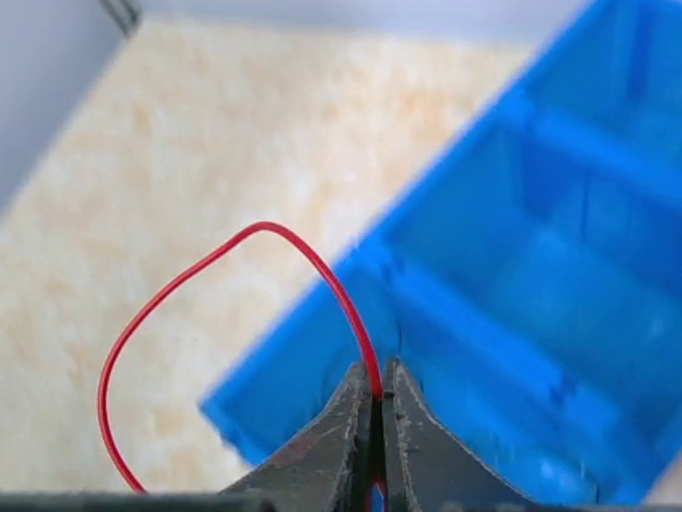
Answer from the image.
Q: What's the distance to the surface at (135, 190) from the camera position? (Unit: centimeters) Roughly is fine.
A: 69 cm.
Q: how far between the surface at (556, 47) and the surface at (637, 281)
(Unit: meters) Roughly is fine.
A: 0.19 m.
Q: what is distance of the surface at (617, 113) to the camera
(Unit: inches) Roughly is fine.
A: 22 in.
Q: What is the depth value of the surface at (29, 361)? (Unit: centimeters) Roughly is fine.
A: 61 cm.
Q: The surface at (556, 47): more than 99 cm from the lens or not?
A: No.
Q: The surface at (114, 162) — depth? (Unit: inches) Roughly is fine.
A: 28 in.
